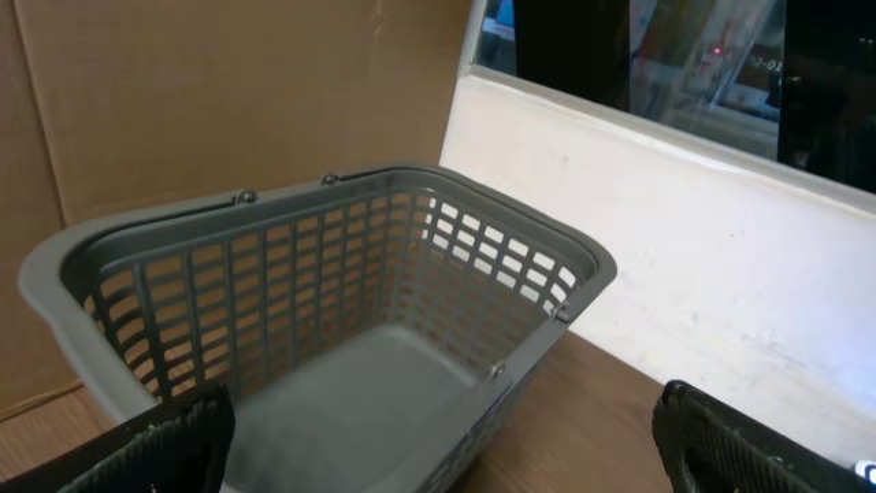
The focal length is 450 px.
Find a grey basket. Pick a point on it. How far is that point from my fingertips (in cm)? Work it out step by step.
Where the fingertips would meet: pixel (437, 404), depth ≈ 9.5 cm
Grey basket: pixel (372, 293), depth ≈ 62.3 cm
Forward = object depth - fingertip depth = 62.3 - 9.5 = 52.8 cm
Right of the fingertips ≈ -9.5 cm
Down from the fingertips ≈ 3.1 cm
Straight-line distance = √(forward² + right² + down²) = √(52.8² + (-9.5)² + 3.1²) = 53.7 cm
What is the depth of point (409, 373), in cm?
60.3
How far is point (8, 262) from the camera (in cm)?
40.1
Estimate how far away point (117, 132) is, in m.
0.422
